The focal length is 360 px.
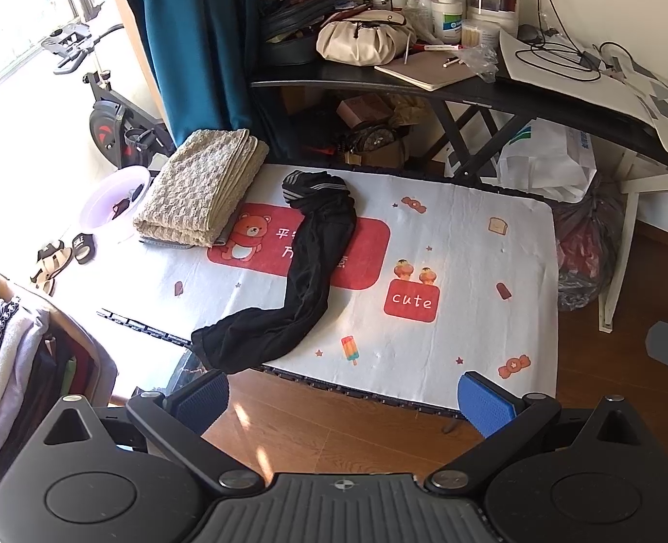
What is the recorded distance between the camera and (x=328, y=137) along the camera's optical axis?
115.3cm

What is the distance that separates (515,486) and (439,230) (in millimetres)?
725

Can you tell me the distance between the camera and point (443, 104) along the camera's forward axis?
791 mm

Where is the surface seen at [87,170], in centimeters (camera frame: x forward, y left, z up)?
(173.8, 146.5, 61.7)

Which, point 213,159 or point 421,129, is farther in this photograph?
point 421,129

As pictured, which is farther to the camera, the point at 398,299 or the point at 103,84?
the point at 103,84

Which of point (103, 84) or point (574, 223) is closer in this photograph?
point (574, 223)

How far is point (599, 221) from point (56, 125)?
257.2cm

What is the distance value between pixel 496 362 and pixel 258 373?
2.656ft

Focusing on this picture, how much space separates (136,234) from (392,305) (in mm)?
684

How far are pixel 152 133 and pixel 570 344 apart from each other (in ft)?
6.125

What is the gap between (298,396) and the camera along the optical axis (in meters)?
1.095

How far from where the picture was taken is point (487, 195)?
78.9cm

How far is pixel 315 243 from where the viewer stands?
2.454ft

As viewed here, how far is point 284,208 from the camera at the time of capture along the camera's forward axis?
834 mm

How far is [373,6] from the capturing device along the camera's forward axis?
853 mm

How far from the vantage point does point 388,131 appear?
1.176 m

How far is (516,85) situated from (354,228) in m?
0.505

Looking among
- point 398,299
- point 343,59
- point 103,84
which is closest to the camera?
point 398,299

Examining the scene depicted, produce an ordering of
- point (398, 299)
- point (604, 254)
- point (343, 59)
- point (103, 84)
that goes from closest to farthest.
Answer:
point (398, 299)
point (343, 59)
point (604, 254)
point (103, 84)

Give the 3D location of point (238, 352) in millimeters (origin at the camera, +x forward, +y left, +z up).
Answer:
(634, 173, -144)

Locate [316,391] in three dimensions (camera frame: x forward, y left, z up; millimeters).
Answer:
(1097, 57, -374)

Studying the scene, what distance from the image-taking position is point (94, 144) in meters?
1.716
